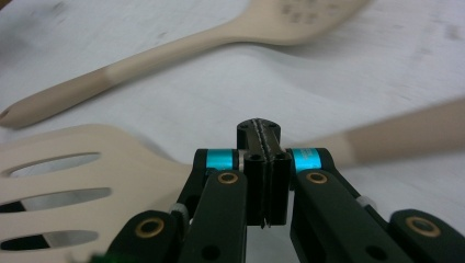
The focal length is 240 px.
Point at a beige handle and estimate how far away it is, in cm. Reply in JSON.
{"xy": [423, 133], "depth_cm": 10.2}
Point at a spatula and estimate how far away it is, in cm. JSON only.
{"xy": [278, 22], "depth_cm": 16.4}
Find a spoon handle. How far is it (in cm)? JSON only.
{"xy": [47, 102], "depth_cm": 19.6}
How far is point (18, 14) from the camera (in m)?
0.372
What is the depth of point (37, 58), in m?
0.271
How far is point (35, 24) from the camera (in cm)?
32.7
